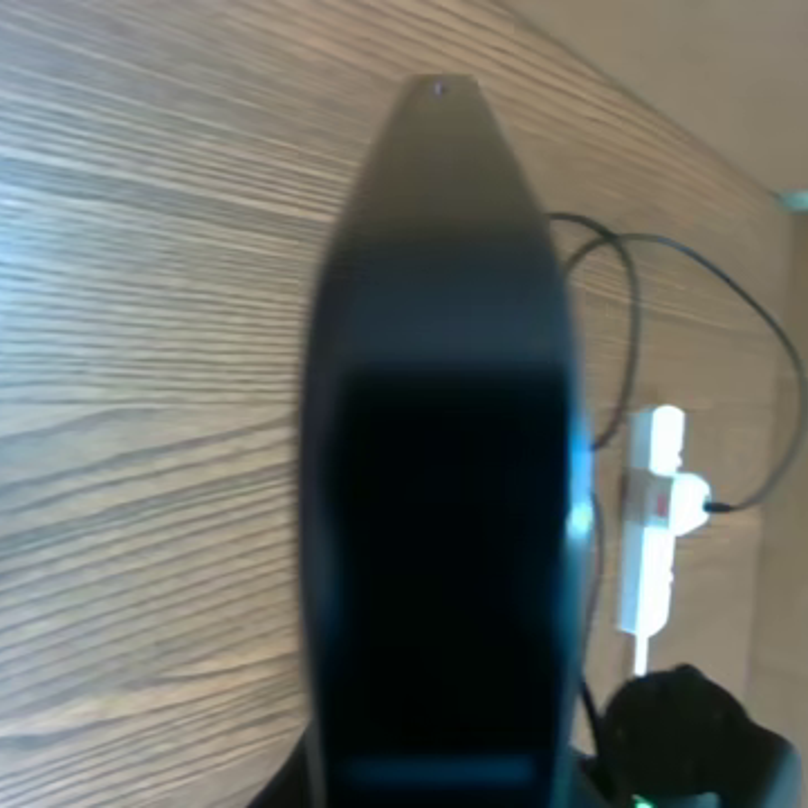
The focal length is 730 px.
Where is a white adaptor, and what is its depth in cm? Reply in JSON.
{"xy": [663, 512], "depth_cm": 61.3}
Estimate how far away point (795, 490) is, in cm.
93.7
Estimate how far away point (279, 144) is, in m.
0.347
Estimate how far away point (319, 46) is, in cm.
36.0
